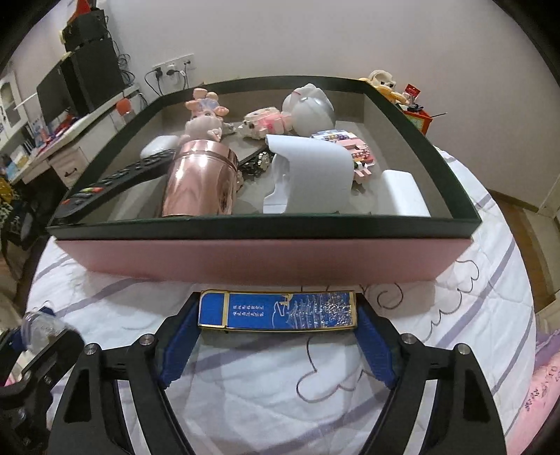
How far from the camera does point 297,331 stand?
97mm

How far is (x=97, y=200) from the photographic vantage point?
9.2cm

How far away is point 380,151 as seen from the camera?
19.4 centimetres

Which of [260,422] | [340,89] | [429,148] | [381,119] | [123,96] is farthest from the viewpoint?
[123,96]

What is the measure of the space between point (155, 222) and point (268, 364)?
0.292 ft

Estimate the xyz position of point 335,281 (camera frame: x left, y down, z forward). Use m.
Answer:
(-0.034, 0.024, 0.118)

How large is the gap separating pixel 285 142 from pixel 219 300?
0.090m

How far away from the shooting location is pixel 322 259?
0.099 m

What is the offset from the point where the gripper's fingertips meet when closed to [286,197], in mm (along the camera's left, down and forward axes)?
(-5, -63, 1)

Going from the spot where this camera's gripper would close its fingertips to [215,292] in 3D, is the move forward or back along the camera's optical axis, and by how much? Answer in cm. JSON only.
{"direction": "back", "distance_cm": 2.3}

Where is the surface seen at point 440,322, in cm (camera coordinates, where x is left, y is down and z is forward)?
(-10.4, 5.2, 10.0)

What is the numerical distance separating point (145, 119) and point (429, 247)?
304 mm

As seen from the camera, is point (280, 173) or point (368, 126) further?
point (368, 126)

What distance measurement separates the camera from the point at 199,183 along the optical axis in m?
0.110

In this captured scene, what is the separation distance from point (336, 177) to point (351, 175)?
0.42 inches

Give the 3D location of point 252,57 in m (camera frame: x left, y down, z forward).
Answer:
(0.106, -0.846, 0.729)

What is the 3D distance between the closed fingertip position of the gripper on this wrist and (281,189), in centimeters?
7.0

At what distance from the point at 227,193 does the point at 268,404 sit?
4.62 inches

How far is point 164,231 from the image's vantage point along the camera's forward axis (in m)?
0.089

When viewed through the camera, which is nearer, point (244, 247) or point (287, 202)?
point (244, 247)

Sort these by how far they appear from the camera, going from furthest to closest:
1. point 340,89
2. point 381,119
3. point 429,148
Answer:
1. point 340,89
2. point 381,119
3. point 429,148

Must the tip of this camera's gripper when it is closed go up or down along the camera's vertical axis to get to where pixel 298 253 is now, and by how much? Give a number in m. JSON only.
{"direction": "up", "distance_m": 0.030}

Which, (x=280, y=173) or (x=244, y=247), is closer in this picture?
(x=244, y=247)

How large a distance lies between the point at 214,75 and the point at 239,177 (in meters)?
1.029

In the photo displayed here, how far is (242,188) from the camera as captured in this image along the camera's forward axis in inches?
6.65

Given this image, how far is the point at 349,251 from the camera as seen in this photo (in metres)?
0.094

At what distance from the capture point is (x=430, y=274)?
11.3 centimetres
